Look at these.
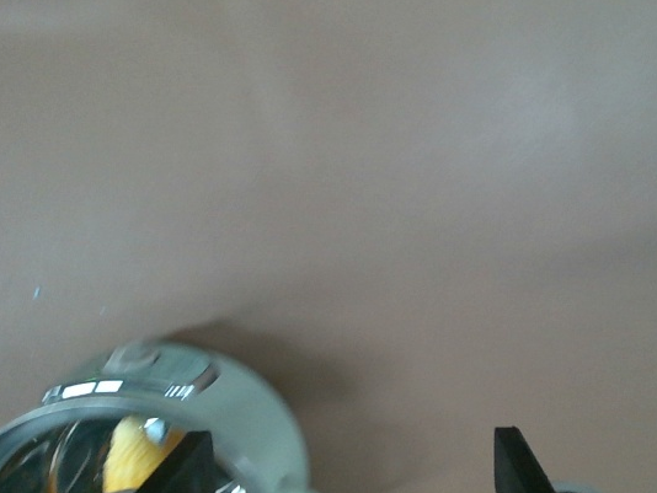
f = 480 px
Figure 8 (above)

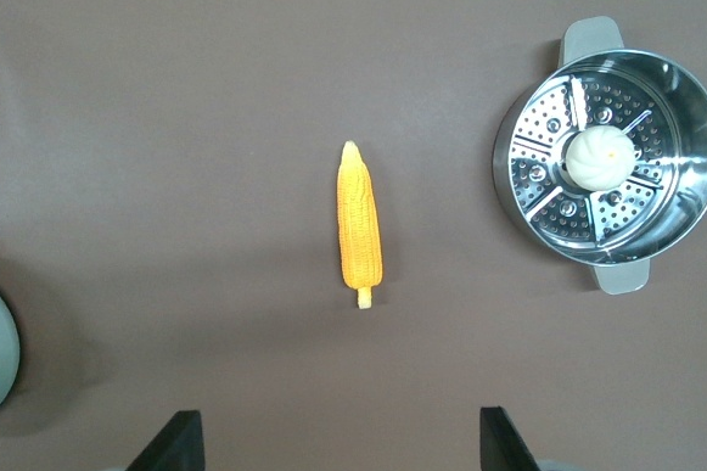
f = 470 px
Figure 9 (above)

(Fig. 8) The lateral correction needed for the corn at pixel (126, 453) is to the left.
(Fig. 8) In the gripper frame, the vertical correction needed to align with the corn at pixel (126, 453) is 0.096 m down.
